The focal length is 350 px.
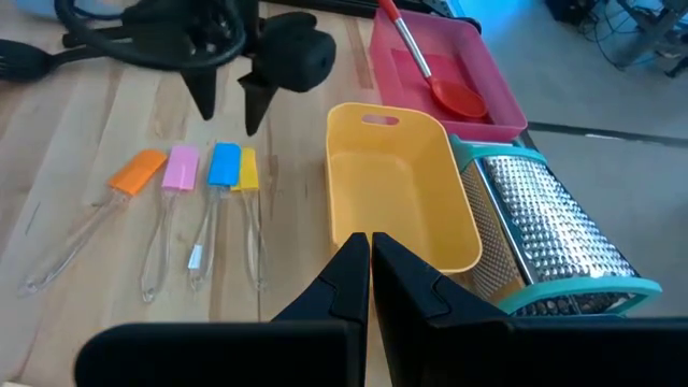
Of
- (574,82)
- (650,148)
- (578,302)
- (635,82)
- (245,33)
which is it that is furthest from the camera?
(635,82)

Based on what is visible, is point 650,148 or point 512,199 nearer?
point 512,199

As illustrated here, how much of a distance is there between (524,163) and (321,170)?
24.0 cm

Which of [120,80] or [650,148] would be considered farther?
[650,148]

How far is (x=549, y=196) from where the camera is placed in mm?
371

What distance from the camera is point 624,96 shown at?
255.8 centimetres

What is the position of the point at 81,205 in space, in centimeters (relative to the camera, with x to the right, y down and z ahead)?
(-26.2, 1.4, 34.7)

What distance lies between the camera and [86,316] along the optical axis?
297 millimetres

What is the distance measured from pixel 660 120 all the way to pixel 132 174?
329.5 centimetres

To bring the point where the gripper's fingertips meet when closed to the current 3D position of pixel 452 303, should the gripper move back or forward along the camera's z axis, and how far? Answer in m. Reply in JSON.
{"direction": "back", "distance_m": 0.045}

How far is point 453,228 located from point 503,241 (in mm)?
53

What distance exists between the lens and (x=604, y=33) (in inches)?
121.80

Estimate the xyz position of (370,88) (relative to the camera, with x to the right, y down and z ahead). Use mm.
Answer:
(44, -163, 556)

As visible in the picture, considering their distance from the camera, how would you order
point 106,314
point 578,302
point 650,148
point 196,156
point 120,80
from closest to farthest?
1. point 106,314
2. point 578,302
3. point 196,156
4. point 120,80
5. point 650,148

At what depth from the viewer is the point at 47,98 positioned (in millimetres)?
406

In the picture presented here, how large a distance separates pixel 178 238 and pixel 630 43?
3.945m

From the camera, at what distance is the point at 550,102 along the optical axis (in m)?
2.283

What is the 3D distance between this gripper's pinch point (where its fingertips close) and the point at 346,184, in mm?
328

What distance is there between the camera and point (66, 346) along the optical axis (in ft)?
0.928

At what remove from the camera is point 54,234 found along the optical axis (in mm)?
326

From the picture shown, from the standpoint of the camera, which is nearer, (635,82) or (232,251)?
(232,251)

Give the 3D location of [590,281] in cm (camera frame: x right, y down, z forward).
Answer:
(20.7, 7.5, 29.0)

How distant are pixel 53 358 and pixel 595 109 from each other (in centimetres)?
293.7

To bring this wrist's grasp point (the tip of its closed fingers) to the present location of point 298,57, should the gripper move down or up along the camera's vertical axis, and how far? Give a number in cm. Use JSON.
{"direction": "up", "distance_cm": 12.1}

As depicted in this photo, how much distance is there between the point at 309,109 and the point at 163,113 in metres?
0.187

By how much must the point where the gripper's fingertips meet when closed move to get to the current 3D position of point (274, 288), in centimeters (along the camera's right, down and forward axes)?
(-7.8, 7.8, 24.0)

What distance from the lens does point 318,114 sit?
1.629ft
